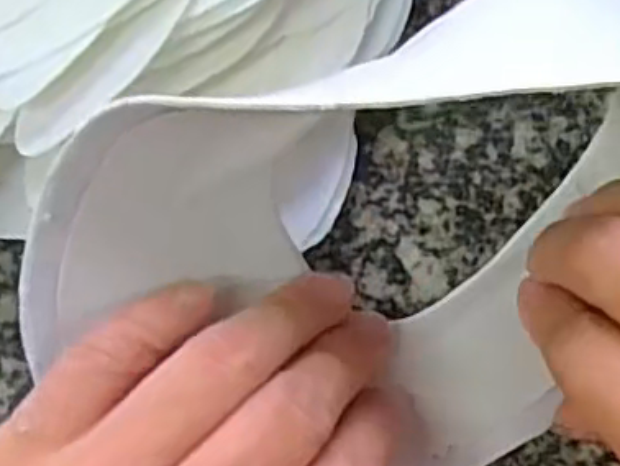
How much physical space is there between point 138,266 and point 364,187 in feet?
0.22

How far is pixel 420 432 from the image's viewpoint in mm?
216

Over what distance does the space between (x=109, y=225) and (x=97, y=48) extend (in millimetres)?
46

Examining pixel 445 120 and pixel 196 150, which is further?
pixel 445 120

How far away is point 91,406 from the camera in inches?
6.54

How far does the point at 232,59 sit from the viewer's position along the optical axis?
21.9cm

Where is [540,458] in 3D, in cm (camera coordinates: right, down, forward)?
(5.7, 5.6, 21.9)

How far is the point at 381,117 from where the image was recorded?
23.9 centimetres

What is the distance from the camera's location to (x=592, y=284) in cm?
17.4

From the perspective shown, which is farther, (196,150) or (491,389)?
(491,389)

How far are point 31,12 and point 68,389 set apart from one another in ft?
0.29

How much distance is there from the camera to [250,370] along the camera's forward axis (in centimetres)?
17.3

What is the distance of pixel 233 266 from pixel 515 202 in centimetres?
7.6

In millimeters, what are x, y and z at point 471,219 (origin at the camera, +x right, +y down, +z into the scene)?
(41, -4, 232)

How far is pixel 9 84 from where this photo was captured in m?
0.21

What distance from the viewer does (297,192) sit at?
0.22 m

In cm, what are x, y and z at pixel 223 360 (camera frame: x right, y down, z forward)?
(-1.6, 2.4, 17.2)

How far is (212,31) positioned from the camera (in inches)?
8.37

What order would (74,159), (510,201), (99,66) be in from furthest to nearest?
(510,201) > (99,66) > (74,159)

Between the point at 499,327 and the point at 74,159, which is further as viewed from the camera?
the point at 499,327

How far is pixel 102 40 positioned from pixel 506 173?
0.333ft

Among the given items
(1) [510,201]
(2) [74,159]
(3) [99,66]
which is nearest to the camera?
(2) [74,159]

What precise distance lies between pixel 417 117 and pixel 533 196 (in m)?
0.04
